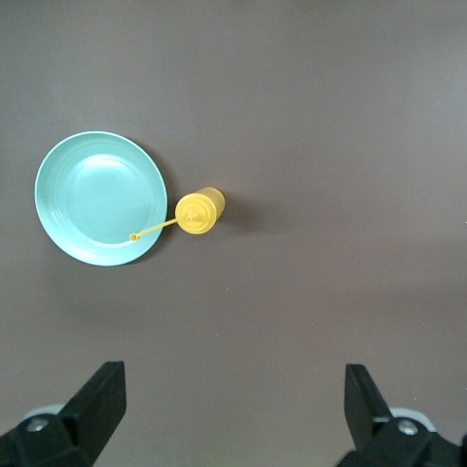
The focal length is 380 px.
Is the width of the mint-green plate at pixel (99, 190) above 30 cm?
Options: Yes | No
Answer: No
